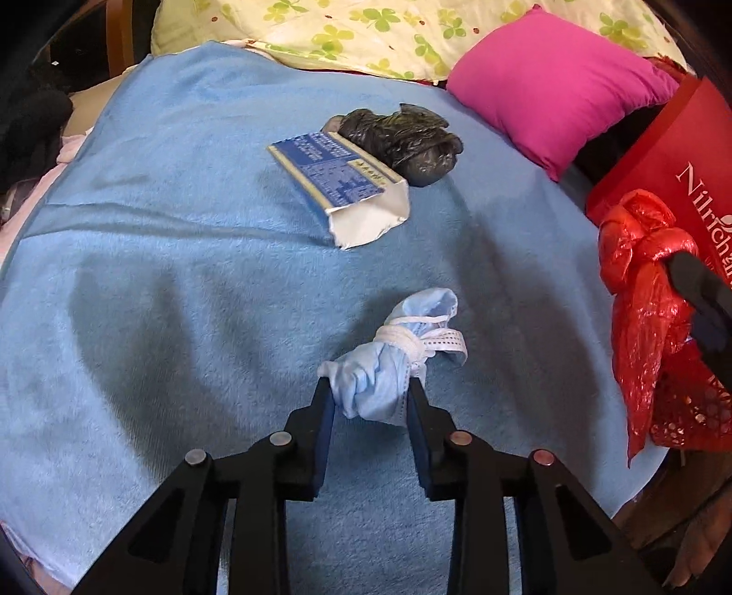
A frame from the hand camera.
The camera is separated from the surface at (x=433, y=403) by 0.133m.
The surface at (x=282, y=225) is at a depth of 0.175m.
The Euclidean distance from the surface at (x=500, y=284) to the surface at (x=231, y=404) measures 0.178m.
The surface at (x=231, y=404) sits 0.118m from the camera.
